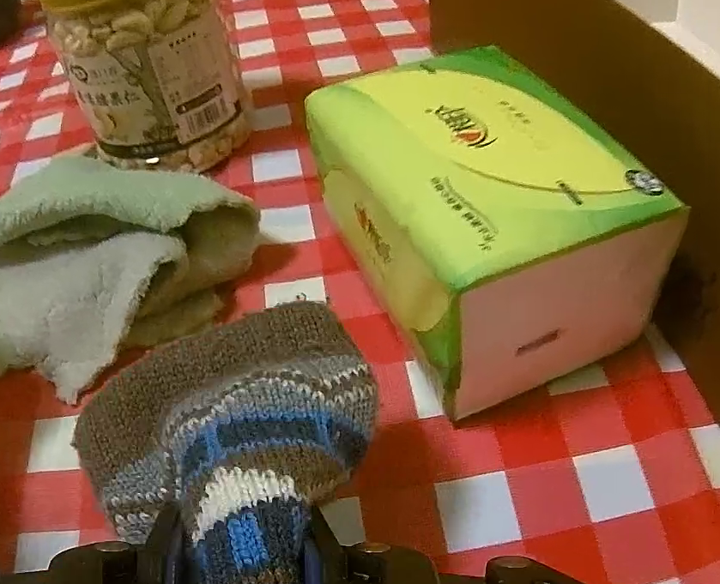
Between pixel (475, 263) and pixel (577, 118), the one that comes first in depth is pixel (475, 263).
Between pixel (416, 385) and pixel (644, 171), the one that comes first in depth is pixel (644, 171).
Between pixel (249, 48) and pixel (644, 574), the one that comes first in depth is pixel (644, 574).
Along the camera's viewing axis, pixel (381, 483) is 22.3 centimetres out.
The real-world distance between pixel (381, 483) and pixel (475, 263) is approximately 9.0 centimetres.
